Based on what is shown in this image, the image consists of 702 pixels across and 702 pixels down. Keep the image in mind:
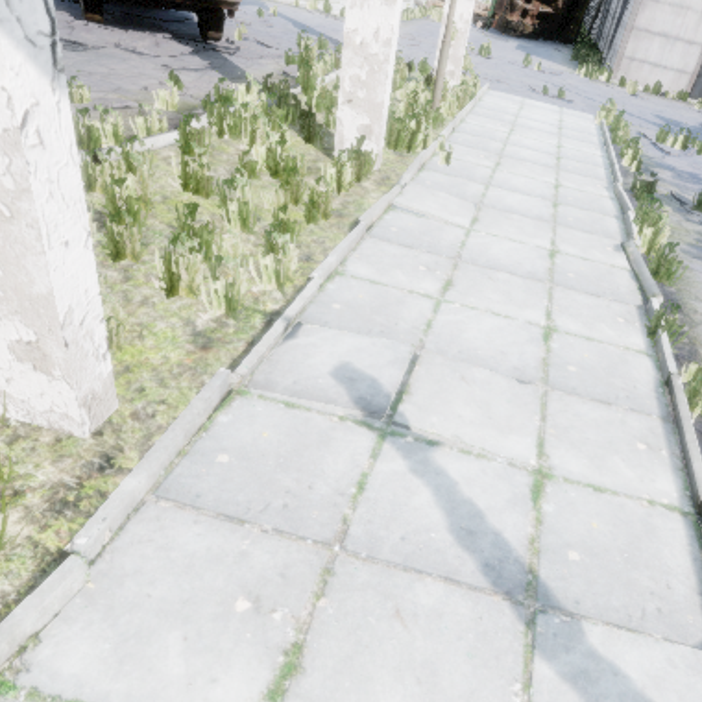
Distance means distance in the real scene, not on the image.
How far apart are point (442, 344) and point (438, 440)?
1.20 m

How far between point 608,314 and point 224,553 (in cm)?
434

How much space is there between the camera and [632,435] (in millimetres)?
3945

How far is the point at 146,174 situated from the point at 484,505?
4.47 meters

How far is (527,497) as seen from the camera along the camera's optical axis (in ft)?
10.9

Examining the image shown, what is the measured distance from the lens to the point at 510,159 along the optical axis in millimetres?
10141

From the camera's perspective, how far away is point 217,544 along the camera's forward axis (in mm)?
2872

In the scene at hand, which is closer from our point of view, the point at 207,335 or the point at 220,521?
the point at 220,521

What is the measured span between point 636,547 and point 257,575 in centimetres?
206

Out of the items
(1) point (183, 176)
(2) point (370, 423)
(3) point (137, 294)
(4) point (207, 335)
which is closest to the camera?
(2) point (370, 423)

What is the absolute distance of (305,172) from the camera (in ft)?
24.9

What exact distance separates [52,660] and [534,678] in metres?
1.94

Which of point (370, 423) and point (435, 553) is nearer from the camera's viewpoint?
point (435, 553)

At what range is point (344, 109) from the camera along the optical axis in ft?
26.6

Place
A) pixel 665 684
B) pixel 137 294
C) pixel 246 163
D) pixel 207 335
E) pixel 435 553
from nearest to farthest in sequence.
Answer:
pixel 665 684 → pixel 435 553 → pixel 207 335 → pixel 137 294 → pixel 246 163

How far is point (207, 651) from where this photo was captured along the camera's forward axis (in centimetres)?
241

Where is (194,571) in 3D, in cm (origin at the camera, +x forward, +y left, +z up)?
(273, 70, -102)

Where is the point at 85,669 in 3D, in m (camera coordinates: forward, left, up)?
(2.32, 1.00, -1.23)

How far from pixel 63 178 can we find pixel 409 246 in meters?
3.94

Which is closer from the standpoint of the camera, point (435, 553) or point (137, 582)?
point (137, 582)

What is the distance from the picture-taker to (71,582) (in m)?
2.54

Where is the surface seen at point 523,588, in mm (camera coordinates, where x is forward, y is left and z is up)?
(2771, -868, -1193)

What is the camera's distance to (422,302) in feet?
17.3
